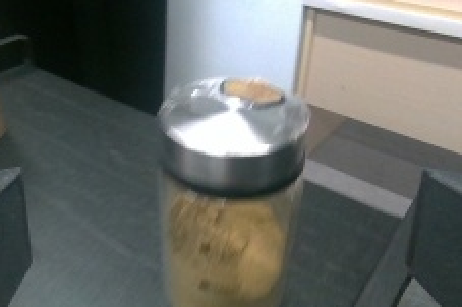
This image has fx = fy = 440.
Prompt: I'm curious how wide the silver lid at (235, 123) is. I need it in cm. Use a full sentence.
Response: The true width of the silver lid at (235, 123) is 5.0 centimetres.

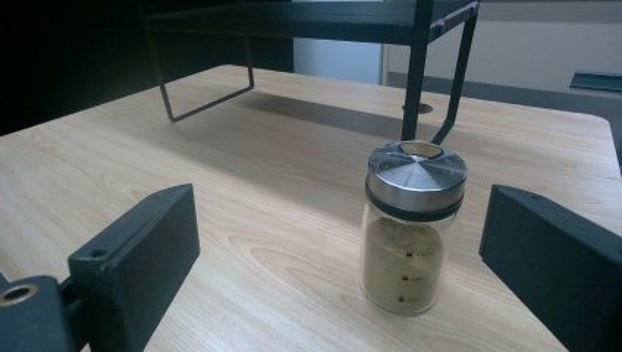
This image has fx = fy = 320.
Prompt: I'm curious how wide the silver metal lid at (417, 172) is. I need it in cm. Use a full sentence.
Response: The true width of the silver metal lid at (417, 172) is 6.0 centimetres.

